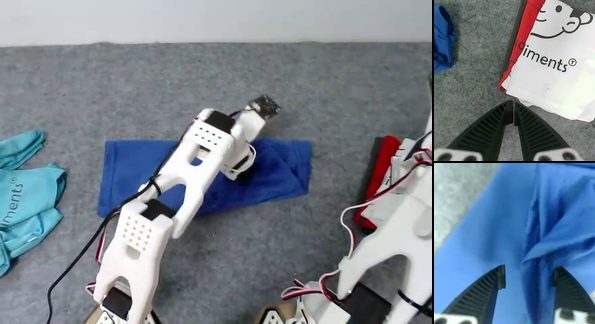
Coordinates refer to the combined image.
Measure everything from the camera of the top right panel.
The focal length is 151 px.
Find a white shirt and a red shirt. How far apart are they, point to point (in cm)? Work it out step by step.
White shirt: at (571, 67), depth: about 23.6 cm
Red shirt: at (524, 40), depth: about 24.7 cm
Gap in the image plane: about 8.6 cm
Depth gap = 24.7 - 23.6 = 1.1 cm
Straight-line distance = sqrt(gap in the image plane^2 + depth gap^2) = sqrt(8.6^2 + 1.1^2) = 8.7 cm
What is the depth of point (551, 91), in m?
0.232
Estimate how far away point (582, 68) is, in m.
0.235
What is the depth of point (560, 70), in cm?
23.7
